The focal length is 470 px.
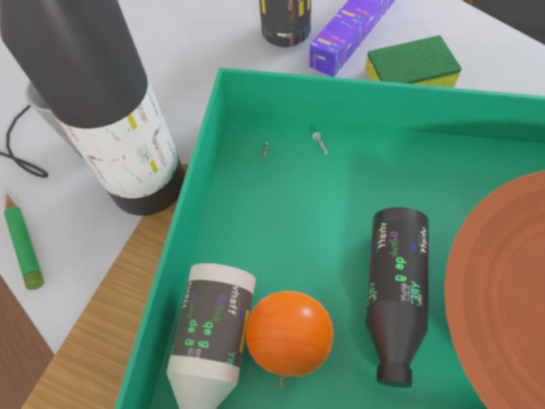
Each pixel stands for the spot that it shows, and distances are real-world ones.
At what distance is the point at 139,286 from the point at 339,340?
0.21 meters

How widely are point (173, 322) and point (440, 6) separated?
571mm

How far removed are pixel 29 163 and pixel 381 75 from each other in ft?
1.45

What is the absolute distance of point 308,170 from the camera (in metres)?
0.54

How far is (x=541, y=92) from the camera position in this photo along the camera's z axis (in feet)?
1.93

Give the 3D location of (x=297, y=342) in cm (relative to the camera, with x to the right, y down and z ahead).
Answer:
(2.0, 11.1, 37.6)

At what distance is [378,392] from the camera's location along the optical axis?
42.1 centimetres

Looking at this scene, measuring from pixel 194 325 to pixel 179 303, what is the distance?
3.16 inches

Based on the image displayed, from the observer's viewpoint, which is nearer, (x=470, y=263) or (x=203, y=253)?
(x=470, y=263)

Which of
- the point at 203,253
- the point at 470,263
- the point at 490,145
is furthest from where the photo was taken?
the point at 490,145

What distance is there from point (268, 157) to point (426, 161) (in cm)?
18.5

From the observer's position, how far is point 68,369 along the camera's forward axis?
1.473 ft

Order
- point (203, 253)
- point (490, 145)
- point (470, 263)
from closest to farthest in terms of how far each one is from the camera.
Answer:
point (470, 263) → point (203, 253) → point (490, 145)

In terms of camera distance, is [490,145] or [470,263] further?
[490,145]

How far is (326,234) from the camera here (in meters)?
0.50

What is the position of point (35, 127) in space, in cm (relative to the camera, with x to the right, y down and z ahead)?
(-30.4, -9.8, 60.1)

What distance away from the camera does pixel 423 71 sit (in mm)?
572

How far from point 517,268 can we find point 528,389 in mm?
102

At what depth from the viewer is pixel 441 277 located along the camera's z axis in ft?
1.55

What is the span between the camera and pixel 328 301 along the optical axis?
46.5cm

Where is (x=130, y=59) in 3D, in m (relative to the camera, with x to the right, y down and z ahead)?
(-0.113, -0.116, 0.374)

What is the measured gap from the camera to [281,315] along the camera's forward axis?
0.38 metres
